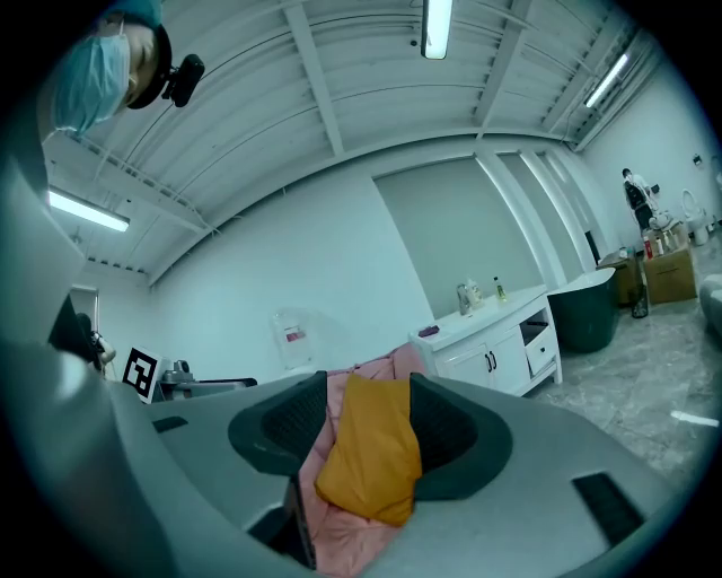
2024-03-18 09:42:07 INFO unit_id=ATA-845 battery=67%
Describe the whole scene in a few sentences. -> A fisheye view shows a bright room with white walls, a beamed white ceiling and a grey tiled floor. A white cabinet with bottles on top stands near a dark tub, with cardboard boxes and another person farther back. In front are the gripper and some orange and pink fabric, and a person in a blue face mask is at the upper left.
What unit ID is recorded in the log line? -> The unit ID is ATA-845.
closer to camera: the point at (372,446) or the vanity cabinet at (491,339)? -> the point at (372,446)
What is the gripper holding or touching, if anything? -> Orange and pink fabric
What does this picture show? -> It shows a gripper at a piece of orange and pink fabric in a white room with a cabinet, a dark tub and people nearby.
